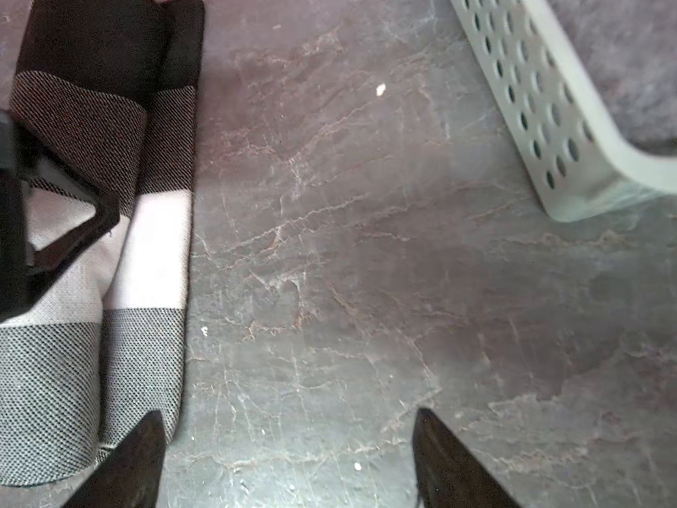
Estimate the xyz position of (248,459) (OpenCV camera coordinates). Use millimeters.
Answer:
(-53, 110, 199)

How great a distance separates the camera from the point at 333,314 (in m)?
0.206

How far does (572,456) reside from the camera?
17.3 cm

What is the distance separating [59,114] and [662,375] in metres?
0.347

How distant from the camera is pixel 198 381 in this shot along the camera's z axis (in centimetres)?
21.6

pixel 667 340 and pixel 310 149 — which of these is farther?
pixel 310 149

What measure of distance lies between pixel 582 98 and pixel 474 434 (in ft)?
0.456

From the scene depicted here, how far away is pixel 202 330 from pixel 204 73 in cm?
18.9

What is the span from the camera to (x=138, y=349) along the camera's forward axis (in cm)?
21.8

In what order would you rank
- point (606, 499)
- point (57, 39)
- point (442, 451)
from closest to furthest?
1. point (442, 451)
2. point (606, 499)
3. point (57, 39)

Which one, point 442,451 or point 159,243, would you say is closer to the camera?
point 442,451

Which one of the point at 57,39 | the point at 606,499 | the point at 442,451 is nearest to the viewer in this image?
the point at 442,451

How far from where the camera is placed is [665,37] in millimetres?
115

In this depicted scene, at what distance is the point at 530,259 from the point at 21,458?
296mm

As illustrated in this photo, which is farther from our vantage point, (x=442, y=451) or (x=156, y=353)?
(x=156, y=353)

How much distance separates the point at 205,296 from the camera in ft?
0.742

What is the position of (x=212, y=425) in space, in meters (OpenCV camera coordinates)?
(-0.078, 0.098, 0.208)

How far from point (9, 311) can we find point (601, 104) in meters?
0.203

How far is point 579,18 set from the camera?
127 millimetres

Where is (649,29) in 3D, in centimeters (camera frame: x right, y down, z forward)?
(9.1, -6.3, 11.7)

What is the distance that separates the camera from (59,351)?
0.189 metres

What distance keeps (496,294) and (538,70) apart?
0.097 meters

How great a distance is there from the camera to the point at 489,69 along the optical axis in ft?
0.657
